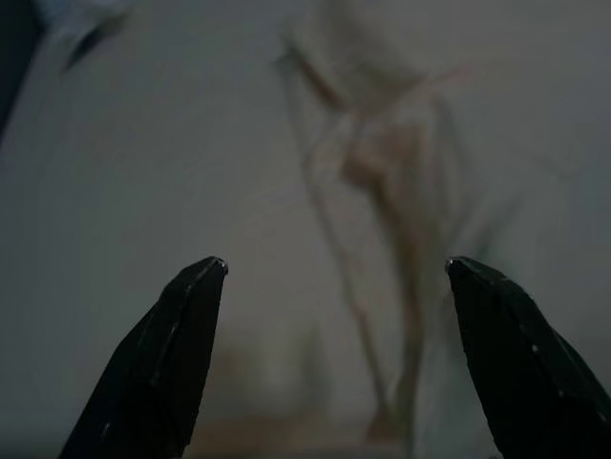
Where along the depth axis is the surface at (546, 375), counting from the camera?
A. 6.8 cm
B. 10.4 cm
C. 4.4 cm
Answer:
A. 6.8 cm
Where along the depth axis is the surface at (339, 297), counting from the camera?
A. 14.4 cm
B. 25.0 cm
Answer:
B. 25.0 cm
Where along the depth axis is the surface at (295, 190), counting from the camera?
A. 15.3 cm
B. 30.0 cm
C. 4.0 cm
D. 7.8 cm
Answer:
B. 30.0 cm
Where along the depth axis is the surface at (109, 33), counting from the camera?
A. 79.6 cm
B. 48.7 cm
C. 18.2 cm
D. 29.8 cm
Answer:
B. 48.7 cm
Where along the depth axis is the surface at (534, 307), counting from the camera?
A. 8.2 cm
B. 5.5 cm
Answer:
A. 8.2 cm
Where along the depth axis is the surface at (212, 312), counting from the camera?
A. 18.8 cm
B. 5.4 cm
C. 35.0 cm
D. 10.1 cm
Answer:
D. 10.1 cm
